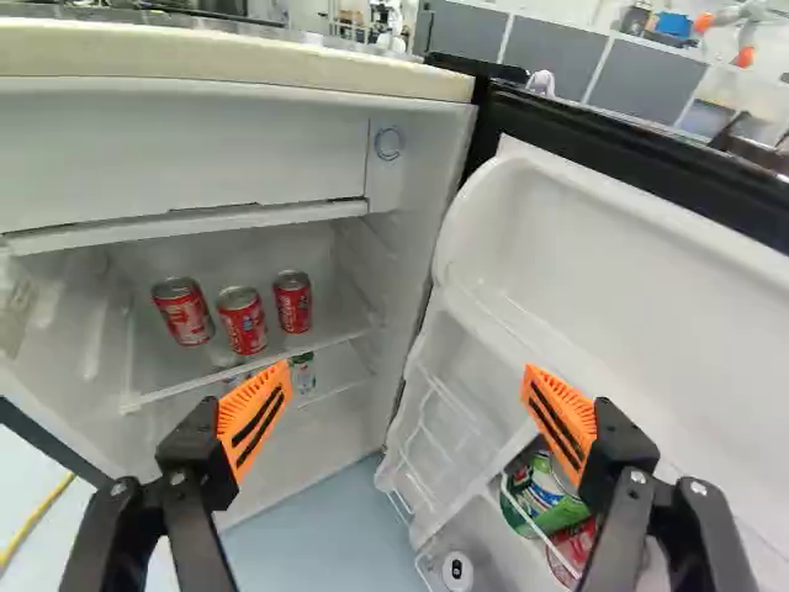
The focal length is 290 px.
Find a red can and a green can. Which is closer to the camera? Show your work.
Red can: at (291, 286), depth: about 46.4 cm
Green can: at (540, 487), depth: about 29.0 cm
Compare the depths: 29.0 < 46.4
Closer to the camera: green can
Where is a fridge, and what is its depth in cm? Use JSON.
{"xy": [483, 228], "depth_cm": 28.2}
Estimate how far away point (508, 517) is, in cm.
33.7
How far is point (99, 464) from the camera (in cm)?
32.2
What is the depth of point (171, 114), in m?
0.23
